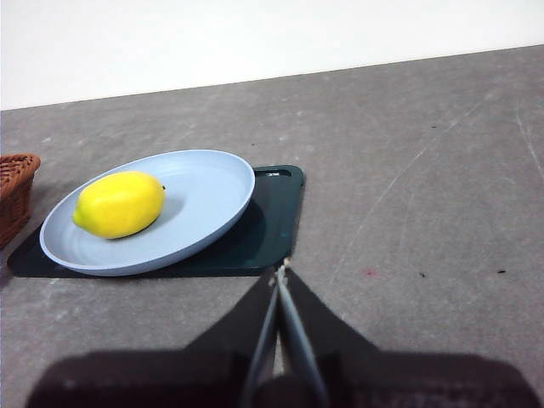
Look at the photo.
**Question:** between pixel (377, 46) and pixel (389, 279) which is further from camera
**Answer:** pixel (377, 46)

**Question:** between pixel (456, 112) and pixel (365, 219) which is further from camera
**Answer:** pixel (456, 112)

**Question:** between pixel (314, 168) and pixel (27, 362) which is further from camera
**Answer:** pixel (314, 168)

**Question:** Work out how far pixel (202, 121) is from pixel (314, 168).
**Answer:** 260 mm

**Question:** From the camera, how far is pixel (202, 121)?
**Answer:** 613 mm

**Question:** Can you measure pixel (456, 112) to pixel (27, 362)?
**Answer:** 514 mm

